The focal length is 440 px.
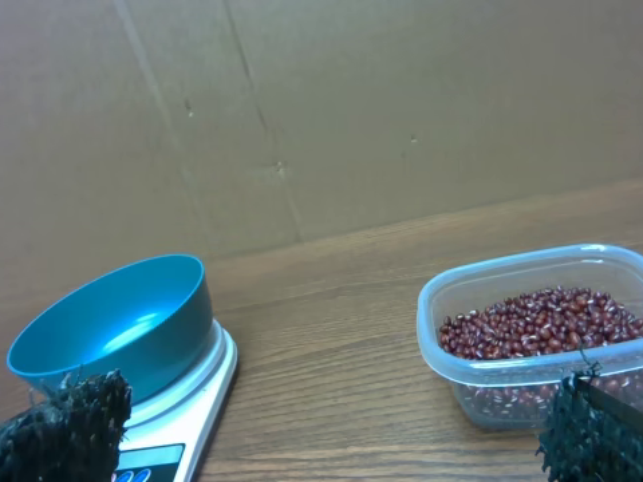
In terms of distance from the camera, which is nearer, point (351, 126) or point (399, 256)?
point (399, 256)

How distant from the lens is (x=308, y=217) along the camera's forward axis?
2.131ft

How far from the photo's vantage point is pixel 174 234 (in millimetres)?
699

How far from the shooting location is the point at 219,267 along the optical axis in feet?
2.190

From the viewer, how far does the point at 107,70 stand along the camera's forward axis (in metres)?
0.605

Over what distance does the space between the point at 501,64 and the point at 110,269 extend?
2.209 feet

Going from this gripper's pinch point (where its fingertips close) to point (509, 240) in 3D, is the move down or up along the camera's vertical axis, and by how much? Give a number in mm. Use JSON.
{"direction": "up", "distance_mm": 35}

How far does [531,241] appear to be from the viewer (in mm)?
480

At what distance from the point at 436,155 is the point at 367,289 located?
219 millimetres

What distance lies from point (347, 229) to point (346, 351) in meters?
0.270

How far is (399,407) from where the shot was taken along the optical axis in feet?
1.074

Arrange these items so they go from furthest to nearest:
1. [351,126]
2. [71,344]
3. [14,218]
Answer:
[14,218] → [351,126] → [71,344]

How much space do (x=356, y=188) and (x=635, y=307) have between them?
1.280 ft

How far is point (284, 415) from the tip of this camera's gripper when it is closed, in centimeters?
28.5

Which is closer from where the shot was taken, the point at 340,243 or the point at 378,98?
the point at 378,98

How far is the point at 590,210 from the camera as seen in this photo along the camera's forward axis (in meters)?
0.503

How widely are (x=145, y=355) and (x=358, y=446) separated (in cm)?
17.3

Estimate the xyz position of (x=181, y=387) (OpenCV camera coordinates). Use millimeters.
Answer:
(-115, 122, 366)

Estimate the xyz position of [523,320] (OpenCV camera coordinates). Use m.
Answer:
(0.144, 0.057, 0.303)

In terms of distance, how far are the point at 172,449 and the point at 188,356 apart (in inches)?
2.79

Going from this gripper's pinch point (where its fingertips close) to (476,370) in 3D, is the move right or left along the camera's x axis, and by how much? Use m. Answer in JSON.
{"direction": "right", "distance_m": 0.083}

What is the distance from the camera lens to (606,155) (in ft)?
1.782

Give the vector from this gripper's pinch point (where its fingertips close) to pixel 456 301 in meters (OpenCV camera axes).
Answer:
(0.100, 0.013, 0.238)

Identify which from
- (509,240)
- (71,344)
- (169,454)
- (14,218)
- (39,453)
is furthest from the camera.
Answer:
(14,218)

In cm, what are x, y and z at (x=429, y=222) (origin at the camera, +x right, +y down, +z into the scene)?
(15.1, -2.5, 59.9)

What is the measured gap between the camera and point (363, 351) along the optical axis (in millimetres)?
397

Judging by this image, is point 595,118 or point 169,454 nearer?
point 169,454
